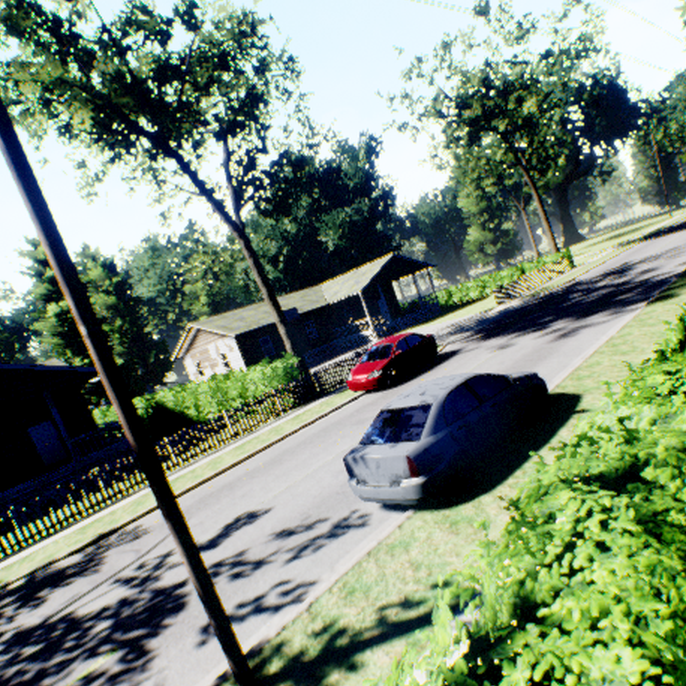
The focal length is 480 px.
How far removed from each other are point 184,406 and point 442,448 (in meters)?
24.8

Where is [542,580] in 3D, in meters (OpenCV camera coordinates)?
(0.97, 1.16, 2.20)

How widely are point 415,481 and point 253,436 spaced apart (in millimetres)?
12218

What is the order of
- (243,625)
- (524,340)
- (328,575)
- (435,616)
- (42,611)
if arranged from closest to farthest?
(435,616) → (243,625) → (328,575) → (42,611) → (524,340)

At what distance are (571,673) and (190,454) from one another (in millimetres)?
17813

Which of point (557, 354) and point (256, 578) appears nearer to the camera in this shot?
point (256, 578)

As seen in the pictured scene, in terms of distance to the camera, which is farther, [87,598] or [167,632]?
[87,598]

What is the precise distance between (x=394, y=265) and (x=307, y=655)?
41454 millimetres

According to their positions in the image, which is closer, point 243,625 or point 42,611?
point 243,625

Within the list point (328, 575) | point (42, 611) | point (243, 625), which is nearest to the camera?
point (243, 625)

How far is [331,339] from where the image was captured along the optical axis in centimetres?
4485

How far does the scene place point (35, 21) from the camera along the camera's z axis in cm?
1836

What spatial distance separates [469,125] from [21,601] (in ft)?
149

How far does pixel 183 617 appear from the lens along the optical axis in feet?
22.8

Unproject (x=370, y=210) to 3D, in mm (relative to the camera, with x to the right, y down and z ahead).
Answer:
(3440, -15705, 59270)

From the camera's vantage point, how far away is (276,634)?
18.3ft

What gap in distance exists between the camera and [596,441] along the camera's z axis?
10.9 ft

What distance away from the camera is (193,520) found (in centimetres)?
1125

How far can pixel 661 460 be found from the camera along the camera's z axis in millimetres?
2991

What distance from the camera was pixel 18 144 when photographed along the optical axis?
443cm

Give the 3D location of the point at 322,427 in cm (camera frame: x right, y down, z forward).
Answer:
(-67, 294, 1618)

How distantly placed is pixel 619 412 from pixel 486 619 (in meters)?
2.37

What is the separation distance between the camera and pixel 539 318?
22.6 m
